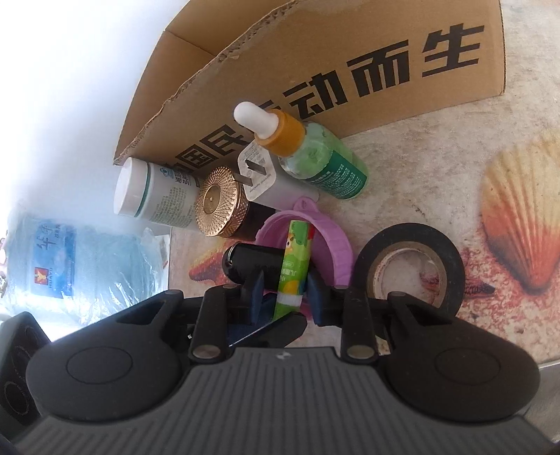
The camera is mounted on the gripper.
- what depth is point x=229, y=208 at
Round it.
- 19 cm.
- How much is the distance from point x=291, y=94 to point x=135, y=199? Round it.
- 15 cm.
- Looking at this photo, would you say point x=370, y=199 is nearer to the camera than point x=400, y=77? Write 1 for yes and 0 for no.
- 0
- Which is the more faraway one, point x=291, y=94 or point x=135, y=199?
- Point x=135, y=199.
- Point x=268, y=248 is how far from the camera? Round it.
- 16 cm.
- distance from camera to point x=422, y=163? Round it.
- 15 cm.
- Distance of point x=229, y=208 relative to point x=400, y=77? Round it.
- 14 cm.
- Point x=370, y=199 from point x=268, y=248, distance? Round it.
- 7 cm.
